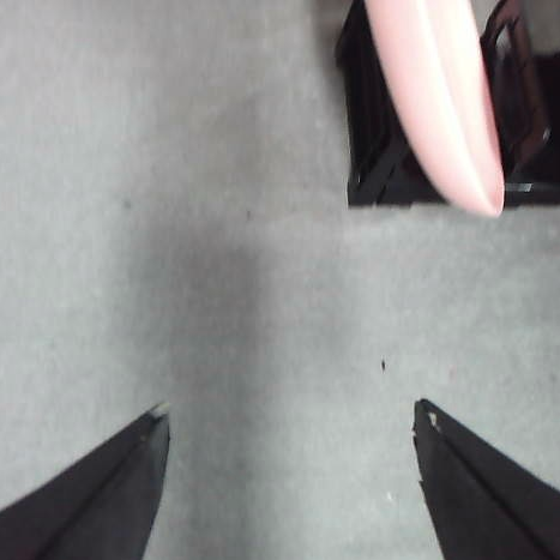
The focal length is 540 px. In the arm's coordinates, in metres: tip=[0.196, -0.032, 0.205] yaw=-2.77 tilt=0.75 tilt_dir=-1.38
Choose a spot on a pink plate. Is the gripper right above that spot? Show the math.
Pink plate: at (441, 107)
Spot straight below the gripper: (239, 469)
Error right in the picture ≈ 0.073 m
Error up in the picture ≈ 0.140 m
Picture right, in the arm's axes = (cos(yaw), sin(yaw)) = (cos(-2.77), sin(-2.77)) = (-0.932, -0.363)
Picture up, in the arm's axes = (-sin(yaw), cos(yaw)) = (0.363, -0.932)
Move = error right * picture right + error up * picture up = 0.073 * (-0.932, -0.363) + 0.140 * (0.363, -0.932) = (-0.017, -0.157) m
Goal = tip + move = (0.196, -0.032) + (-0.017, -0.157) = (0.179, -0.189) m
Length of the move = sqrt((-0.017)^2 + (-0.157)^2) = 0.158 m
Lined up (within 0.02 m)? 0.158 >= 0.02, so no
